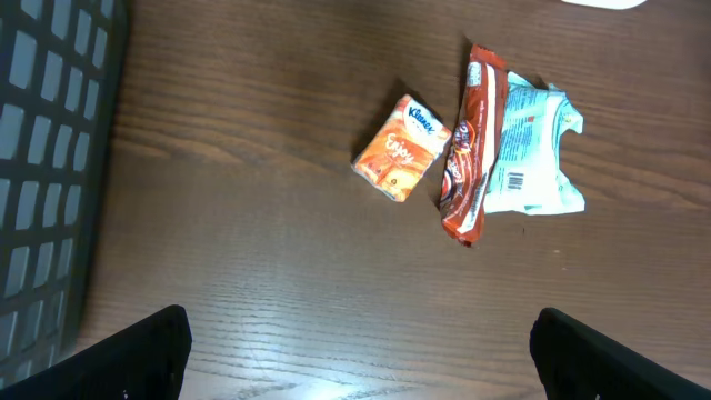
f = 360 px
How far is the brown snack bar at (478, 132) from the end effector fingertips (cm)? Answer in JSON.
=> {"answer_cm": 24.3}
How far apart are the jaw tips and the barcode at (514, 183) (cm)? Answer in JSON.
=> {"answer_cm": 24.5}
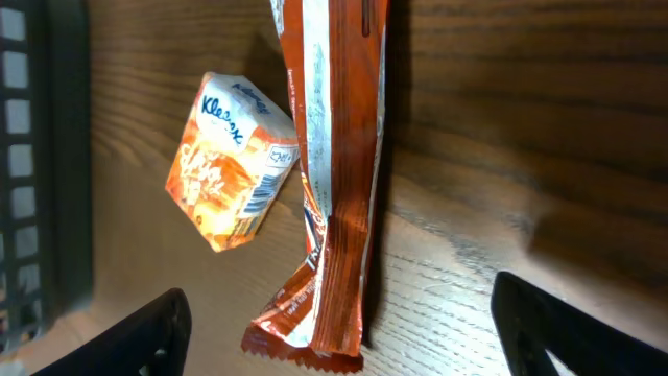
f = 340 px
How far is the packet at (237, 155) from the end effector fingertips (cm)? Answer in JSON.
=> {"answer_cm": 7.8}
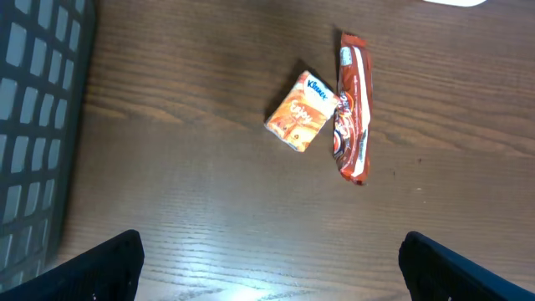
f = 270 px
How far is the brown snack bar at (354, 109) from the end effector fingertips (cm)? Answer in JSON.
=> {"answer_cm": 24.3}
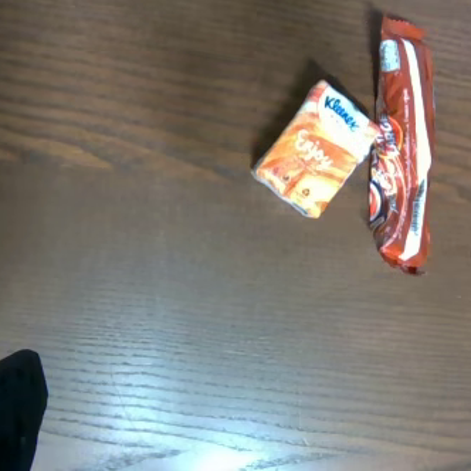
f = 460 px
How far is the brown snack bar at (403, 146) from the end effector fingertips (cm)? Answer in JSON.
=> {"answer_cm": 24.3}
